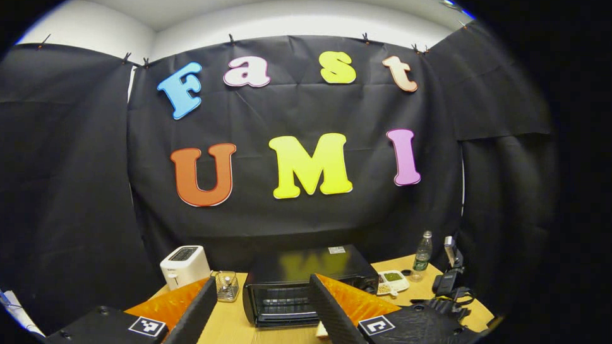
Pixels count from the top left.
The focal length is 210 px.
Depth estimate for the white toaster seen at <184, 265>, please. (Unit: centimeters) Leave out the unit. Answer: 46.4
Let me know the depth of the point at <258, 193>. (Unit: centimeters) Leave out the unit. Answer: 76.8
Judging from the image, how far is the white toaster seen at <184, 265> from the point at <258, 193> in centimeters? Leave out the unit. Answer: 41.6
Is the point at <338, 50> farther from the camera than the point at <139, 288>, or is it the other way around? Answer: point at <338, 50>
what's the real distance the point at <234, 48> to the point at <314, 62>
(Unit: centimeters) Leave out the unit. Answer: 41.4
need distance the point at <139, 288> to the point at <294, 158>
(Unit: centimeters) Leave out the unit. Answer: 100.1
